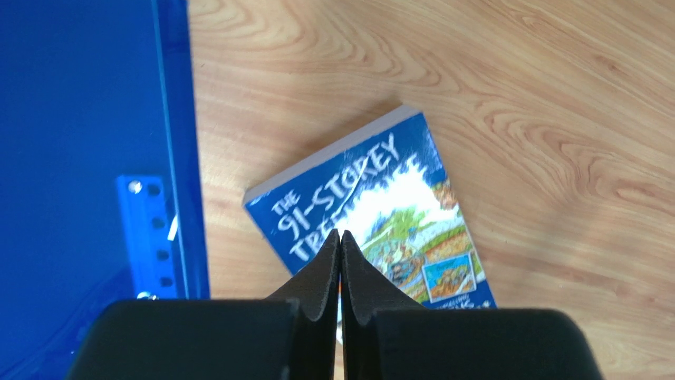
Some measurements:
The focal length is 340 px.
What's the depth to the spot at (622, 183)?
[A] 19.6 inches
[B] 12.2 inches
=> B
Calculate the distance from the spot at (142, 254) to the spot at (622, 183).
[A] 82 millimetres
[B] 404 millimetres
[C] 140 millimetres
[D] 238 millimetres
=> B
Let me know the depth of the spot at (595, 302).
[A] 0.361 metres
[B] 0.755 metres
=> A
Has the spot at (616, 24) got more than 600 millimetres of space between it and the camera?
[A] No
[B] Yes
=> A
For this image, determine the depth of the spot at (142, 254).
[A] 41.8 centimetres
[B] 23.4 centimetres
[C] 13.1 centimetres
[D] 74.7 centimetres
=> B
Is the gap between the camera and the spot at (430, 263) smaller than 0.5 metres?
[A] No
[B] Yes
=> B
